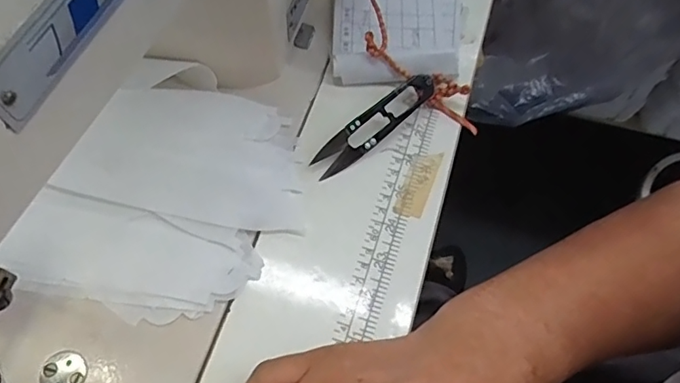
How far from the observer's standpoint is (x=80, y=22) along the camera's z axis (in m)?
0.168

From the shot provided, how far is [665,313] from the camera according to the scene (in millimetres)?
298

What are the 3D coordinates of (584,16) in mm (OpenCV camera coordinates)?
(351, -250, 750)

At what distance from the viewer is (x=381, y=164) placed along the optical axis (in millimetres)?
359

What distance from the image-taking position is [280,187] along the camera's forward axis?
34.3cm

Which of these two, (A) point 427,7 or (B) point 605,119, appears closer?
(A) point 427,7

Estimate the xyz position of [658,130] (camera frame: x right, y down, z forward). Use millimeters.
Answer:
(601, -114, 987)

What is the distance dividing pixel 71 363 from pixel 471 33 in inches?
13.98

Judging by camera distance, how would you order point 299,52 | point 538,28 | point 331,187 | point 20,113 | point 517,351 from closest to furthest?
point 20,113, point 517,351, point 331,187, point 299,52, point 538,28

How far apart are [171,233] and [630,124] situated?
3.156 feet

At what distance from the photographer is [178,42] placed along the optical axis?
1.078 feet

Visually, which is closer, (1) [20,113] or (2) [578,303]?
(1) [20,113]

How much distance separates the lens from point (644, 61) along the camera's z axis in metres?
0.825

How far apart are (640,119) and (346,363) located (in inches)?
37.12

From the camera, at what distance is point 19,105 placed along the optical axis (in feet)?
0.510

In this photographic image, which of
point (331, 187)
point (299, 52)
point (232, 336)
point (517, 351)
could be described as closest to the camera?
point (517, 351)

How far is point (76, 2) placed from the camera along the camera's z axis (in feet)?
0.542

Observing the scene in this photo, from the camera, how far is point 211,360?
299mm

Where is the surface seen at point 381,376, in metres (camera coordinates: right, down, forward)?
(0.021, 0.091, 0.258)

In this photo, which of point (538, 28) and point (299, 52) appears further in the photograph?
point (538, 28)

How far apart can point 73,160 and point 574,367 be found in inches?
12.59

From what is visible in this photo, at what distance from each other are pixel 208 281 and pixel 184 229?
0.038 meters

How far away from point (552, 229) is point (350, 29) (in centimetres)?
87.5
